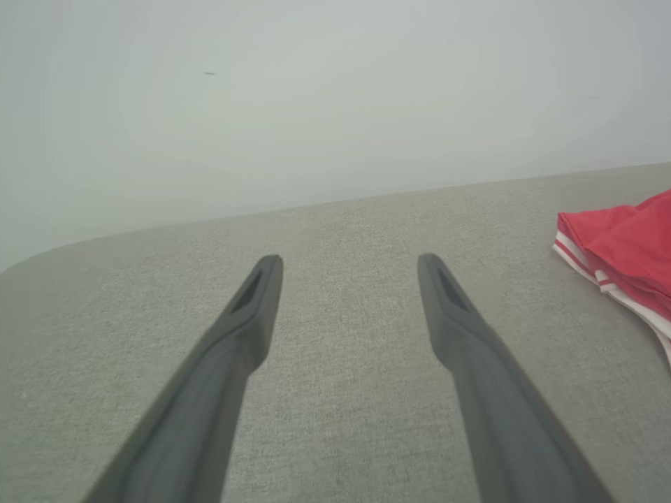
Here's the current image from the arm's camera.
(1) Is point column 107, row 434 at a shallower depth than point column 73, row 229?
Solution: yep
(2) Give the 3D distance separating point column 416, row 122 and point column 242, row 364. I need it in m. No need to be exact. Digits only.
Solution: 0.57
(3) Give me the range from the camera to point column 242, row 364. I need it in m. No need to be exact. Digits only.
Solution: 0.08
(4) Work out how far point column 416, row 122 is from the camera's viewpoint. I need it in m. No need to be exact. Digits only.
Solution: 0.56
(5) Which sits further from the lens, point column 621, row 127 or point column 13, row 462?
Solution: point column 621, row 127
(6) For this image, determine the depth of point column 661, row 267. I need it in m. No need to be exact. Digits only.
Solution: 0.20
